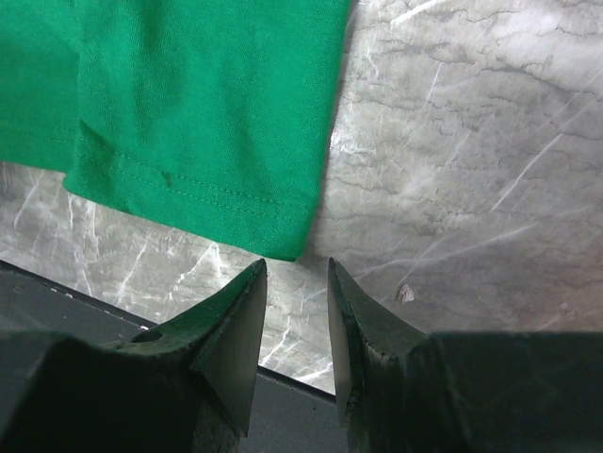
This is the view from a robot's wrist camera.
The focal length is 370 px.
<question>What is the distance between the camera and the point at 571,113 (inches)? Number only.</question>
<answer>4.4</answer>
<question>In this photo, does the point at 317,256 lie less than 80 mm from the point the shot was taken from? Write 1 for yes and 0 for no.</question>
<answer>0</answer>
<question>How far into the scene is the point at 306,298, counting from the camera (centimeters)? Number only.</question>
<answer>17.0</answer>
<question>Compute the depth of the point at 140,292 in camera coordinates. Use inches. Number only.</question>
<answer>7.9</answer>
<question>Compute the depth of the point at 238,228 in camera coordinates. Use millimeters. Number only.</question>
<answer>151</answer>
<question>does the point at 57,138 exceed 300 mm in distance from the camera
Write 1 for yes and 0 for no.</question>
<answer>0</answer>
